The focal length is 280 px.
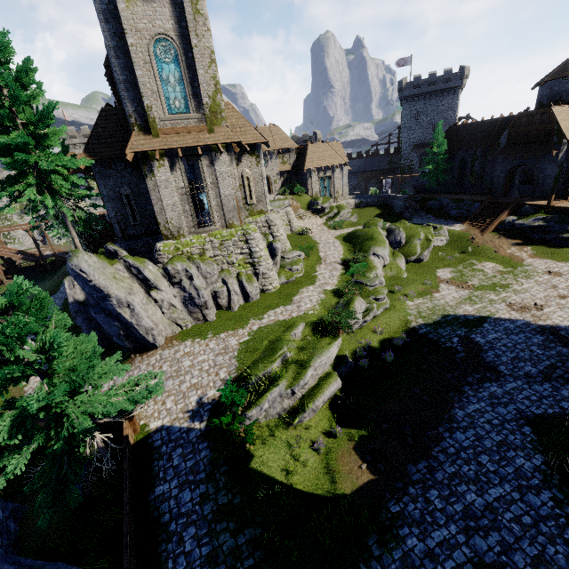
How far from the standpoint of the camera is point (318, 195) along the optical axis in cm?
4297

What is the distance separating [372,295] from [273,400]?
37.4ft

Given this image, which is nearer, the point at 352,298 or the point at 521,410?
the point at 521,410

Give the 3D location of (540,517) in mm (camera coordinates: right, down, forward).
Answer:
(8500, 7761, 9461)

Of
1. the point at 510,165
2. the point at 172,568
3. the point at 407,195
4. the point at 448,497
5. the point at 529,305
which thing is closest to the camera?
the point at 172,568

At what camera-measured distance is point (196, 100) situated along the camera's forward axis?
696 inches

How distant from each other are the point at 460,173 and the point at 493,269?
23.4 metres

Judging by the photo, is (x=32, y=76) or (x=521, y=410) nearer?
(x=521, y=410)

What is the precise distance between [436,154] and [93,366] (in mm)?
47890

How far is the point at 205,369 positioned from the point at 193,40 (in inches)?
732

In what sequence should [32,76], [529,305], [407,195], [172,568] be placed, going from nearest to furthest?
1. [172,568]
2. [32,76]
3. [529,305]
4. [407,195]

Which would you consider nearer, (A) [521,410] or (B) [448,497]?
(B) [448,497]

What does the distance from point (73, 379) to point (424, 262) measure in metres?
29.6

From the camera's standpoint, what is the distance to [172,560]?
9391 mm

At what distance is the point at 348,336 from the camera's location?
18109 mm

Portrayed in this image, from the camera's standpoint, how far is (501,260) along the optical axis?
27.4m

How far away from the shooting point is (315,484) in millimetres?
11219

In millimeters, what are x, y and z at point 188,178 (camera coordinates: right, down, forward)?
(-7067, -7784, 20844)

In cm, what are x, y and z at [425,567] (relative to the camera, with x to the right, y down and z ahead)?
(431, 865, 870)

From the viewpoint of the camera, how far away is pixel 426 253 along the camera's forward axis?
29031mm

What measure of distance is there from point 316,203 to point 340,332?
2584 cm

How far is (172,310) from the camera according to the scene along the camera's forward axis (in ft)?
61.1

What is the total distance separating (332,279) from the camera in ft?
75.9
